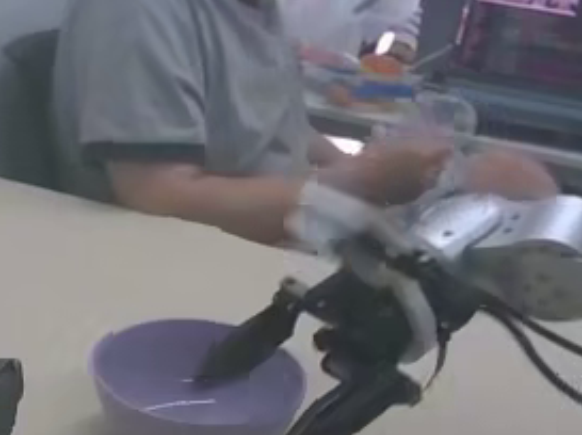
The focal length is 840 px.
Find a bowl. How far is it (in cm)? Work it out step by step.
Position in the image: (197, 393)
Edge pixels: (97, 395), (305, 395)
Size in the image = 305 - 97 = 208 px
Real size ≈ 12.0 cm
Distance = focal length × real size / size in the image = 840 × 12.0 / 208 = 48.5 cm
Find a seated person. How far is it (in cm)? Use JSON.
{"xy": [209, 43], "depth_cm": 95.6}
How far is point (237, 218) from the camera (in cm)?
94.3
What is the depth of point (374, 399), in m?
0.43
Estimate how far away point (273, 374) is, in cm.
51.0
